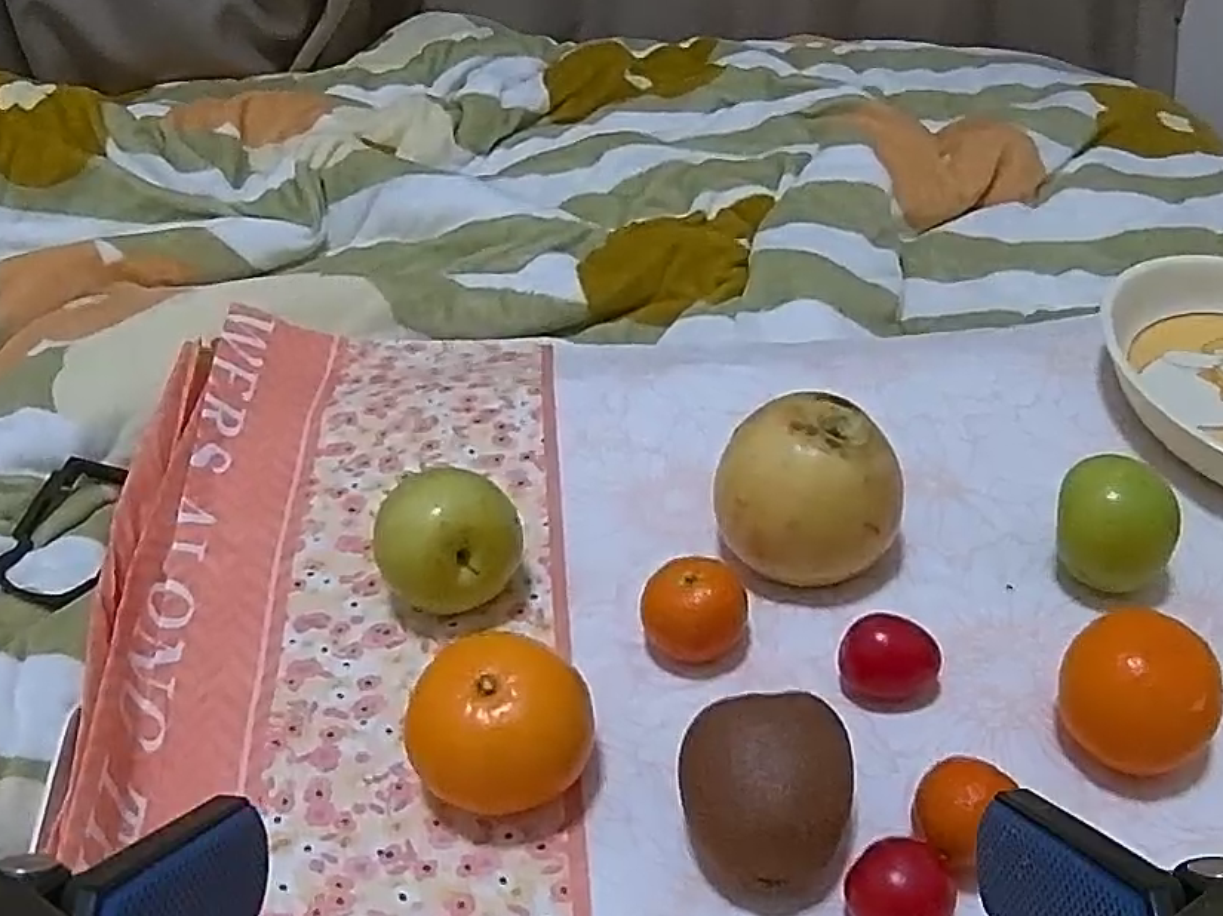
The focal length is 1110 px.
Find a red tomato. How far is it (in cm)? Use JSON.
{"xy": [888, 660], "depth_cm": 36.0}
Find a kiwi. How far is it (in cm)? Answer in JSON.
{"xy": [765, 767], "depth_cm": 31.4}
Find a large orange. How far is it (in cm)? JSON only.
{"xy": [501, 727], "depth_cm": 32.3}
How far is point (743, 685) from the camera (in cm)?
38.1
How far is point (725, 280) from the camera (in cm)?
86.4
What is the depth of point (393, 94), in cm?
121.1
